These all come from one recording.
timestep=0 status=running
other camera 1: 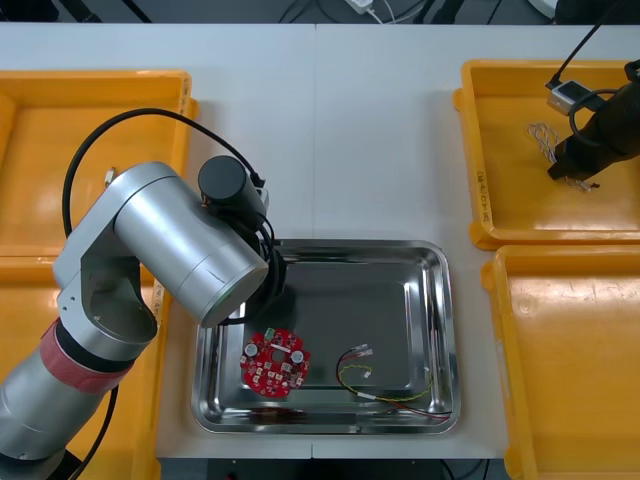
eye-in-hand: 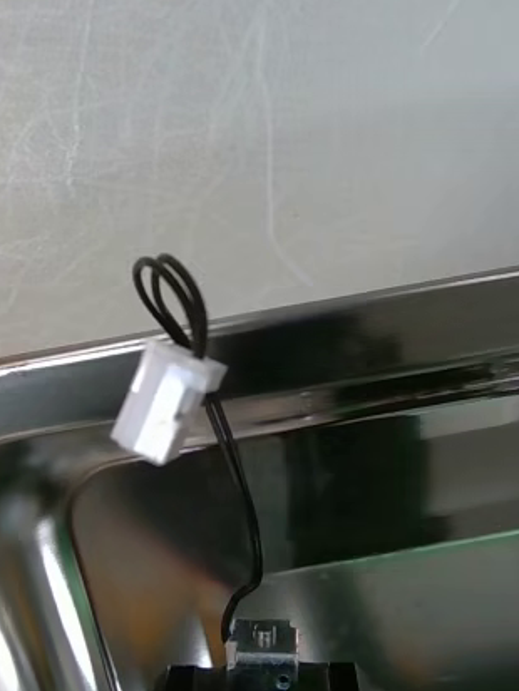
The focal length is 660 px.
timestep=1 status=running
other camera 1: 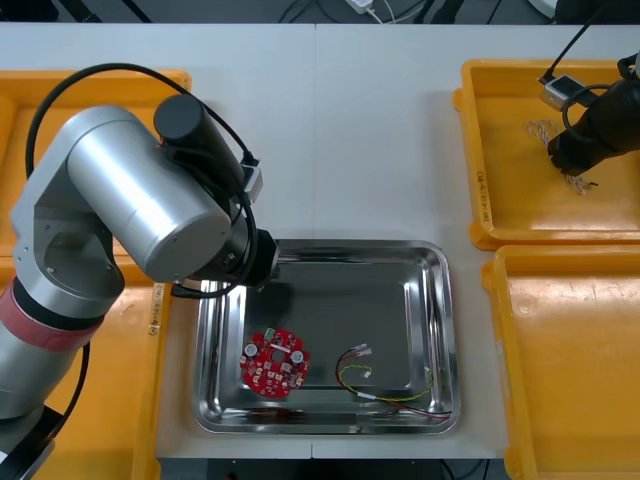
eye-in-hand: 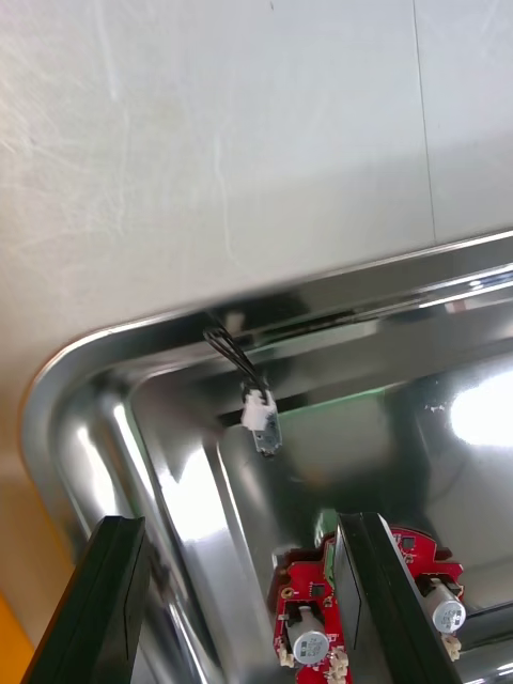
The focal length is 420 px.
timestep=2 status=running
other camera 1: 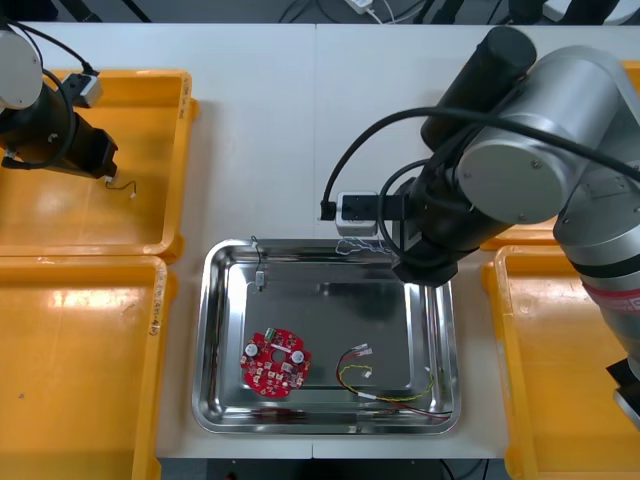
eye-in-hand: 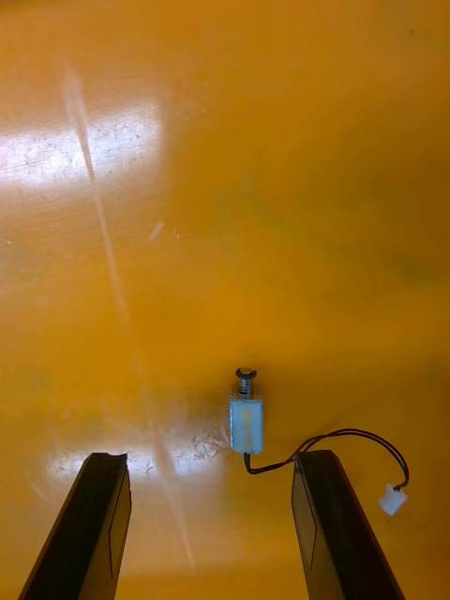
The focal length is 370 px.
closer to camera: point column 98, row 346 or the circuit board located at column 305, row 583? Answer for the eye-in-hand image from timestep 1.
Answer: Point column 98, row 346.
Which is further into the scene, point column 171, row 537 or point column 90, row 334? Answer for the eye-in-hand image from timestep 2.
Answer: Point column 171, row 537.
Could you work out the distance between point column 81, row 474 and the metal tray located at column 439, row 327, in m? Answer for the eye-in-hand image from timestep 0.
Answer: 0.075 metres.
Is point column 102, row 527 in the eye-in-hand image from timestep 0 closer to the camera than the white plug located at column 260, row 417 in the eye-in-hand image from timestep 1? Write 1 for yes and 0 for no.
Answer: 1
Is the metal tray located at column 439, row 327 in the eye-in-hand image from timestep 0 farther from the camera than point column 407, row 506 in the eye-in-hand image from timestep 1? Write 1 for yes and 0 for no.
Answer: 0
